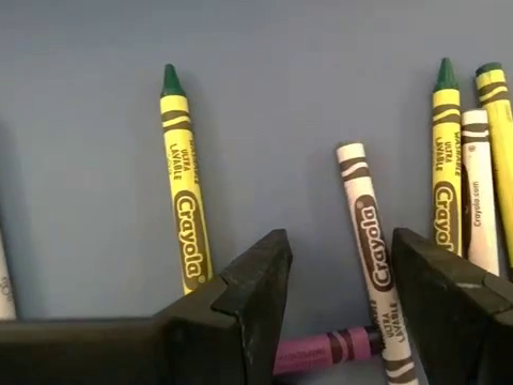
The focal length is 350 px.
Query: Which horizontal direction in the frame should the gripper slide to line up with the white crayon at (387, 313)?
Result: Right
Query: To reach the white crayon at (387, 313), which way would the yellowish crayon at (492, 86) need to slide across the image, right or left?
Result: Left
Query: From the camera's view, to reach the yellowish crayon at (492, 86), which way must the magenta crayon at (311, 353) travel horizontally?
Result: Right
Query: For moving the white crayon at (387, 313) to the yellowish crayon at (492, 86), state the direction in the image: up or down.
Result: Up
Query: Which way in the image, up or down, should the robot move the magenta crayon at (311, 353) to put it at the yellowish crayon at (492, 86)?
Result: Up
